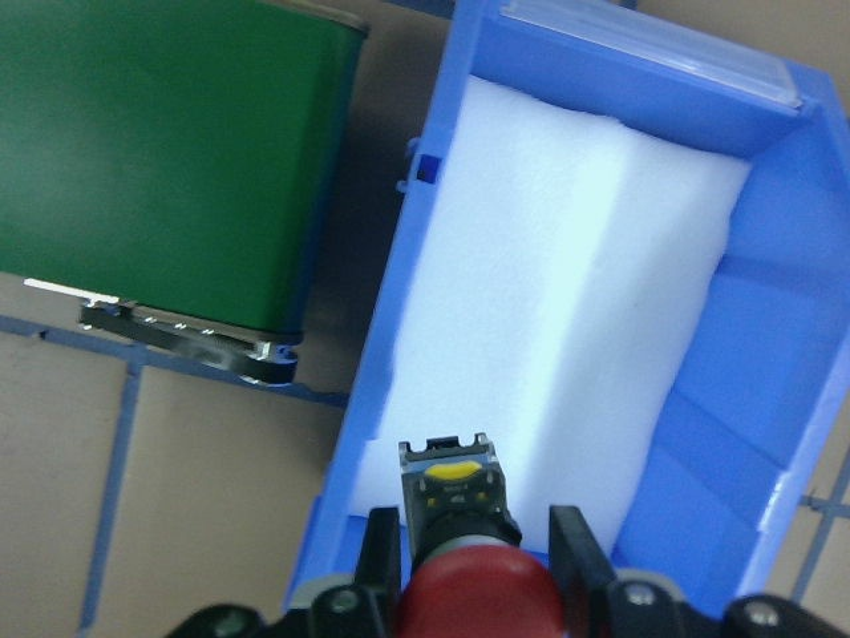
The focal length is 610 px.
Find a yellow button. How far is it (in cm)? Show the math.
Location: (444, 471)
Edges: (428, 474), (481, 468)
Size in the image = sqrt((481 - 428)**2 + (474 - 468)**2) = 53 px
Real size ~ 1.5 cm
Depth = focal length * real size / size in the image = 610 * 1.5 / 53 = 17.3 cm
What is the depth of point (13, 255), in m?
0.294
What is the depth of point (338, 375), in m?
0.385
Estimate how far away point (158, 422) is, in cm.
38.5
